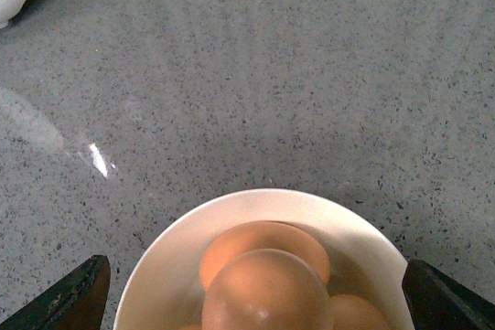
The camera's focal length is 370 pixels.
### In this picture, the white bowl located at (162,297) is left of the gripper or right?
left

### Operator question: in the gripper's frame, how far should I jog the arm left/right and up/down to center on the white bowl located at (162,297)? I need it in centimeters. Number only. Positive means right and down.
-3.4, 5.4

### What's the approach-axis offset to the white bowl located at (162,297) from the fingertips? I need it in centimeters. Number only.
4.0

